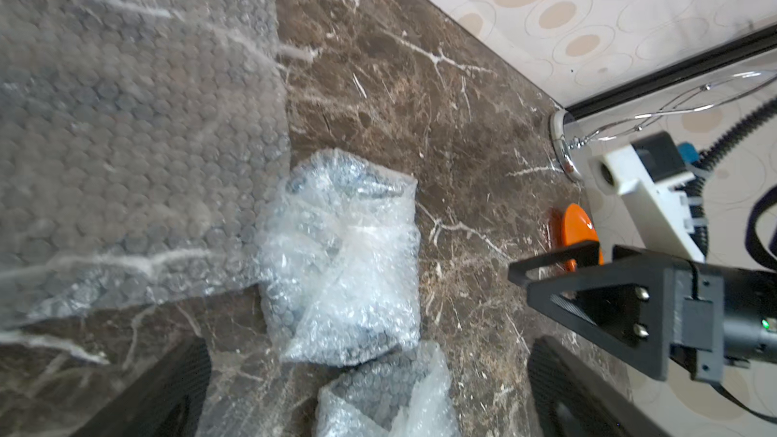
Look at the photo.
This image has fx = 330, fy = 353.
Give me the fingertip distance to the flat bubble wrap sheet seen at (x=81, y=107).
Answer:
About 0.209 meters from the flat bubble wrap sheet seen at (x=81, y=107).
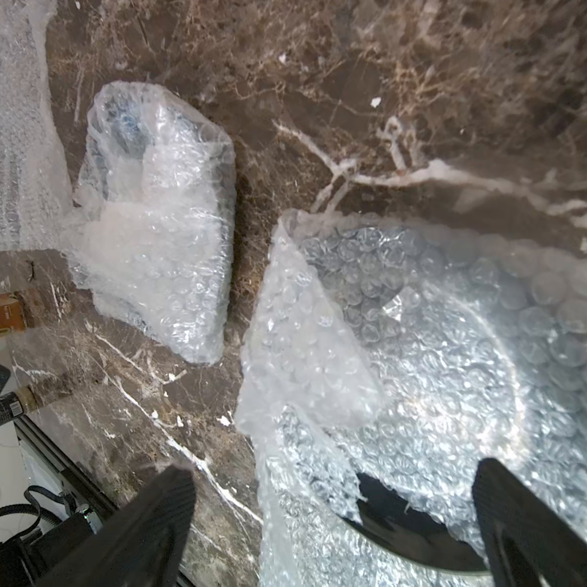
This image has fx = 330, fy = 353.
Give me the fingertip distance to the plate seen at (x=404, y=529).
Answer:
About 0.090 meters from the plate seen at (x=404, y=529).
